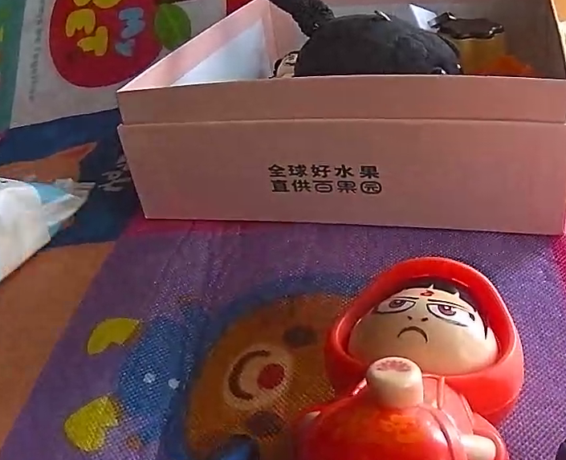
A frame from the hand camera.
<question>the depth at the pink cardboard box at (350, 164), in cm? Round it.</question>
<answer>Around 24 cm</answer>
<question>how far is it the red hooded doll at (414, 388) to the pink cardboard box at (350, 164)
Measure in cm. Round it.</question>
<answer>Around 15 cm</answer>
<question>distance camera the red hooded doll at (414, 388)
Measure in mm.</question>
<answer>Around 105 mm</answer>
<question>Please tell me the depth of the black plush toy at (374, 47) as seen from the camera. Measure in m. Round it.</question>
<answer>Around 0.28 m</answer>
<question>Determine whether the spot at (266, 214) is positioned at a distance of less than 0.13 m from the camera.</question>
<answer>Nope</answer>
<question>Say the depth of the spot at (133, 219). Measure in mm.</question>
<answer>Around 309 mm</answer>
